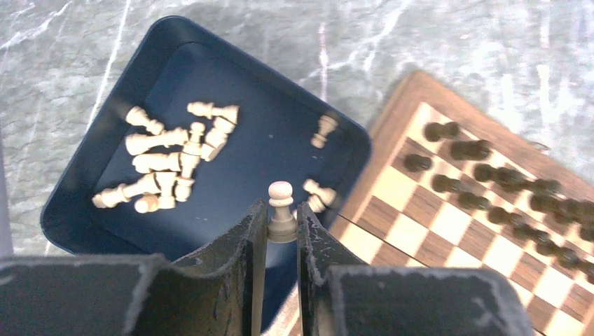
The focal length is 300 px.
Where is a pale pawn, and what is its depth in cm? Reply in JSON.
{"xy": [136, 118], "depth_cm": 24.8}
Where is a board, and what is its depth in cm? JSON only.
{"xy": [403, 225], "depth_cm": 26.4}
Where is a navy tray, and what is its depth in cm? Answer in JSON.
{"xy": [186, 68], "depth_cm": 26.2}
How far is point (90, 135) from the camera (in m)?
0.206
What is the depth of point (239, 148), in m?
0.270
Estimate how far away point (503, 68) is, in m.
0.292
